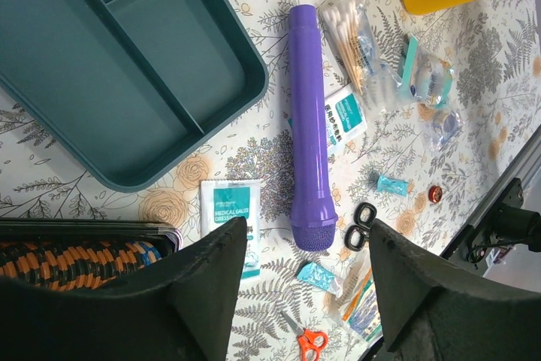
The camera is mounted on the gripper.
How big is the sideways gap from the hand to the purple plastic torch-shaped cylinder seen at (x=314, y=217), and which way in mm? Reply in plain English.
Seen from the wrist camera, the purple plastic torch-shaped cylinder seen at (x=314, y=217) is offset from the fingertips by 6 mm right.
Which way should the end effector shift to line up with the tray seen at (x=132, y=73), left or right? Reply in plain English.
To bring the tool in line with the tray seen at (x=132, y=73), nudge it left.
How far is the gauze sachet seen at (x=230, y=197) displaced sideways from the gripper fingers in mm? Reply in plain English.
The arm's lateral step to align the jaws with the gauze sachet seen at (x=230, y=197) is 72 mm left.
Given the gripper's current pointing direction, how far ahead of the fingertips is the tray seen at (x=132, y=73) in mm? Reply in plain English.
Counting only the direction the gripper points, the tray seen at (x=132, y=73) is ahead of the jaw tips by 138 mm.
